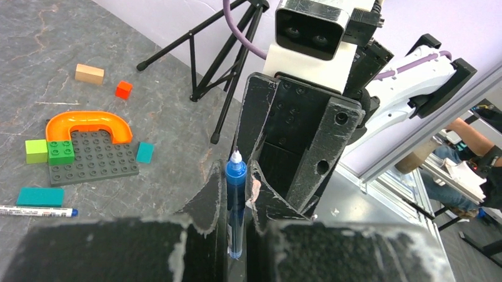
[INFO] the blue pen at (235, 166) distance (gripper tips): 3.2 cm.
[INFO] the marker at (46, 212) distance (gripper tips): 33.9 cm.
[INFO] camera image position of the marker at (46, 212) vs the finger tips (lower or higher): Lower.
